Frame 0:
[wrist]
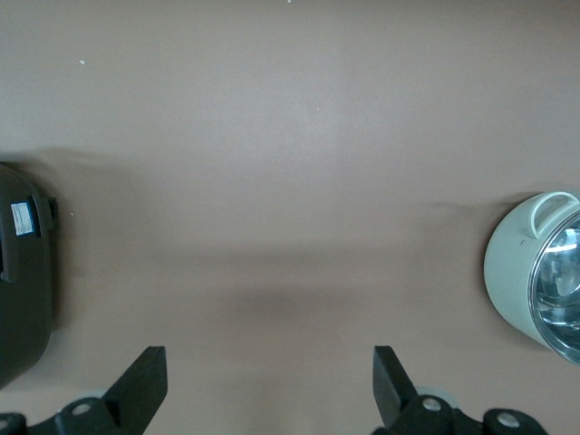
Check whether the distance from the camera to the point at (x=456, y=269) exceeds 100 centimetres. no
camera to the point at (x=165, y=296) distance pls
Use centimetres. approximately 61 centimetres
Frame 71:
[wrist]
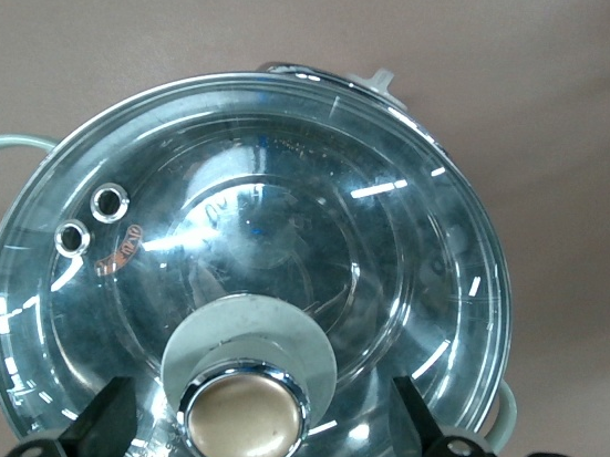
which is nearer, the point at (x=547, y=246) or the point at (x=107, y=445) the point at (x=107, y=445)
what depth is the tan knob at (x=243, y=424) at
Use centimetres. approximately 14 centimetres
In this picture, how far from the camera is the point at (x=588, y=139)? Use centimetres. approximately 34 centimetres
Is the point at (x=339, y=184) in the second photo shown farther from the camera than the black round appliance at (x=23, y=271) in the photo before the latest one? no
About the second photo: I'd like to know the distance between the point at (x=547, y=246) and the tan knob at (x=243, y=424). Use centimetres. approximately 31 centimetres
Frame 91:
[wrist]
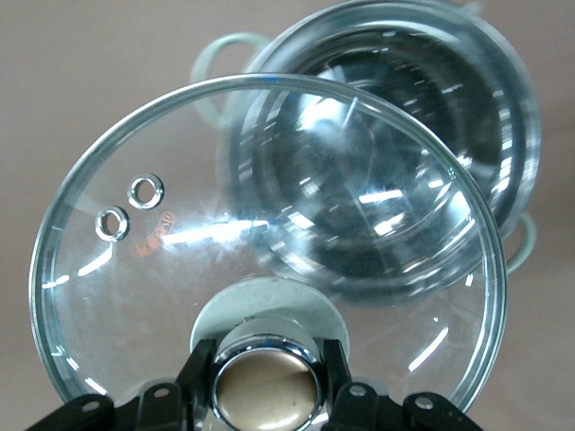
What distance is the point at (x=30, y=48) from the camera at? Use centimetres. approximately 39 centimetres
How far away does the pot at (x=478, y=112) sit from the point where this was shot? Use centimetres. approximately 30 centimetres
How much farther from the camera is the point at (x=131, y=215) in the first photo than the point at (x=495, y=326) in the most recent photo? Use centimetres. 39 centimetres
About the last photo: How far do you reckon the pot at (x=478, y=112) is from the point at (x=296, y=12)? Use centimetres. approximately 20 centimetres
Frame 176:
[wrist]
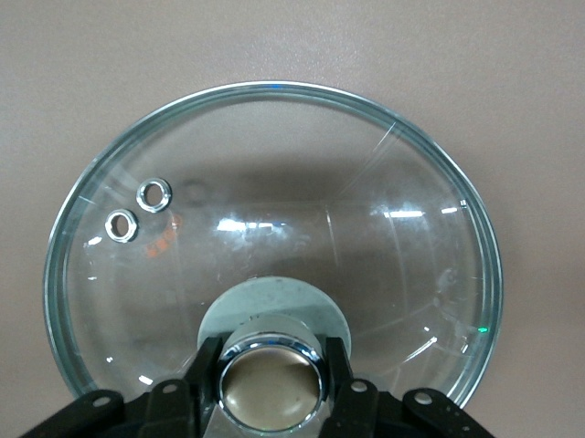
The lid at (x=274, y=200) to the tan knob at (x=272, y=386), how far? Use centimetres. approximately 10 centimetres
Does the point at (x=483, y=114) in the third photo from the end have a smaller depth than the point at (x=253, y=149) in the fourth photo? no
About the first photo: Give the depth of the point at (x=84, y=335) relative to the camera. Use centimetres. approximately 62 centimetres
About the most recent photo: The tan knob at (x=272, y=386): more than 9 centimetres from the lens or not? yes
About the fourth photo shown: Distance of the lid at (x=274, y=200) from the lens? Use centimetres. approximately 20 centimetres
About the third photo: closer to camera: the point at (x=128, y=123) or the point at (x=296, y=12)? the point at (x=128, y=123)
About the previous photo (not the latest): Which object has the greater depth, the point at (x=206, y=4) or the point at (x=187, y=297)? the point at (x=206, y=4)
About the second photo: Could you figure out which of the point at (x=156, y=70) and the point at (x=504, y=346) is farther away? the point at (x=156, y=70)
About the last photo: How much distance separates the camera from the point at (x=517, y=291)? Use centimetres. approximately 21 centimetres
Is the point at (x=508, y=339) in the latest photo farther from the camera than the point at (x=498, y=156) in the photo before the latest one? no
